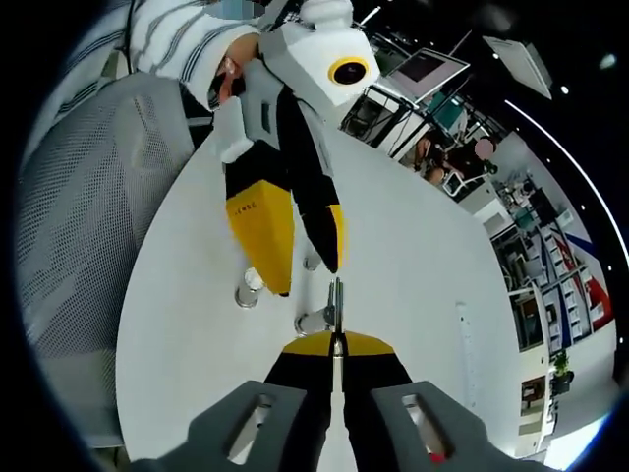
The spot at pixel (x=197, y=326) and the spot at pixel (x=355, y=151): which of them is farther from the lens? The spot at pixel (x=355, y=151)
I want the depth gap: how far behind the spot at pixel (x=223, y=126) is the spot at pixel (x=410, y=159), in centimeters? 200.6 centimeters
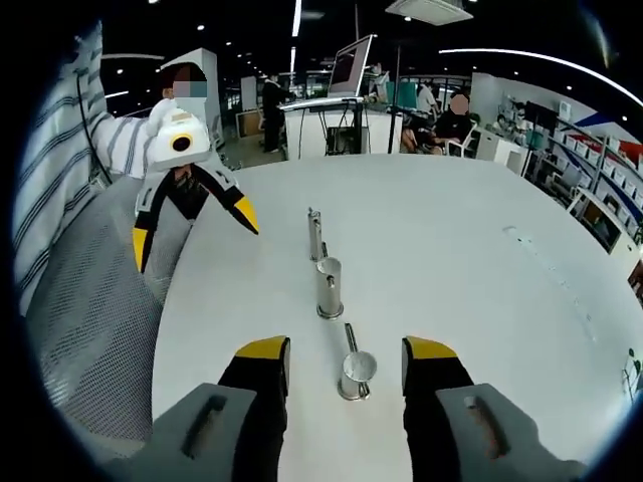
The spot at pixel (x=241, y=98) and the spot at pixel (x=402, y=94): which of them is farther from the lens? The spot at pixel (x=241, y=98)
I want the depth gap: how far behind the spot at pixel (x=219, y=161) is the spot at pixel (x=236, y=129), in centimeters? 365.1 centimeters
